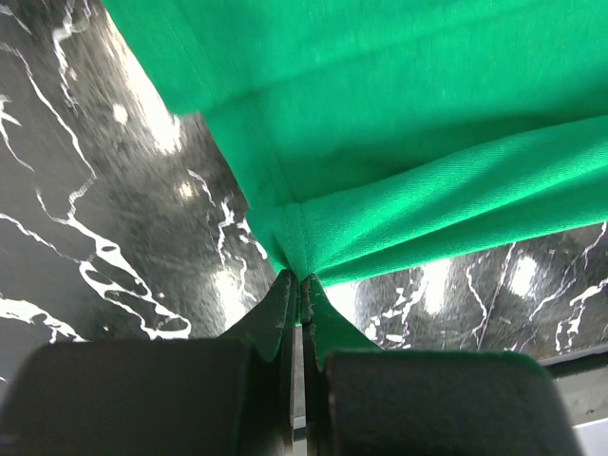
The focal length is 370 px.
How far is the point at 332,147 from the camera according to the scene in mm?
154

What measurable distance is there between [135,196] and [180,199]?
0.02m

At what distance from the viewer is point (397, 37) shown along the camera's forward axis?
130 mm

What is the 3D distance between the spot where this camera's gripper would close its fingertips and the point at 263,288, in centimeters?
5.9

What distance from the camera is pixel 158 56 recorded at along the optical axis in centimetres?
11.6

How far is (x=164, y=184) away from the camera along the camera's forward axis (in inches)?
6.14

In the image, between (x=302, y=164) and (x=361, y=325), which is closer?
(x=302, y=164)

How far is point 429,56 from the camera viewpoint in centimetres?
13.9

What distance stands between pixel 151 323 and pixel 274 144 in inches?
4.95

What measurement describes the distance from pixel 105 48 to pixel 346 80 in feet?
0.28

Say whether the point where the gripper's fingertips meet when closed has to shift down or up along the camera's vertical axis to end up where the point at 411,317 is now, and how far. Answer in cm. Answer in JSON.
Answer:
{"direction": "down", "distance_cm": 3.7}

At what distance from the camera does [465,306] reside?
0.24 m

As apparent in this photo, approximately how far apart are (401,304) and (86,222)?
0.584ft

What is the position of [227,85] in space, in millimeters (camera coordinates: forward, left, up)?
(128, 27, 51)

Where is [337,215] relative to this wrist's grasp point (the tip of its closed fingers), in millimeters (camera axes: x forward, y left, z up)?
(1, -15, 26)

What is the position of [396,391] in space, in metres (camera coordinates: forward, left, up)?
(0.032, -0.008, -0.014)

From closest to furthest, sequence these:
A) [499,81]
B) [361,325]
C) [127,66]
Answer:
[127,66], [499,81], [361,325]

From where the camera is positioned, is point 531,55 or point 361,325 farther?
point 361,325

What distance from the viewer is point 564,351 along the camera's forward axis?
1.013 feet

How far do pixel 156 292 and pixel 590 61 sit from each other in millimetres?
221

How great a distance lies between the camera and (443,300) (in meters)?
0.24

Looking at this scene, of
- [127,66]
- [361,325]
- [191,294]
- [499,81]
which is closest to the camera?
[127,66]

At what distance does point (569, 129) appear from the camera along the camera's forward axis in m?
0.15

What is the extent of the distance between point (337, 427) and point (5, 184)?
170 mm

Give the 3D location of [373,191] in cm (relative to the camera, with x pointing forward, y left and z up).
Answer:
(15.3, -2.8, 1.6)

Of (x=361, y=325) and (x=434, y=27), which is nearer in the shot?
(x=434, y=27)

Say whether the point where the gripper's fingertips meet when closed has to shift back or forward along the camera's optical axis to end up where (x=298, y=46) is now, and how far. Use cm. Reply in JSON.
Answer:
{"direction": "back", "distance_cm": 2.4}
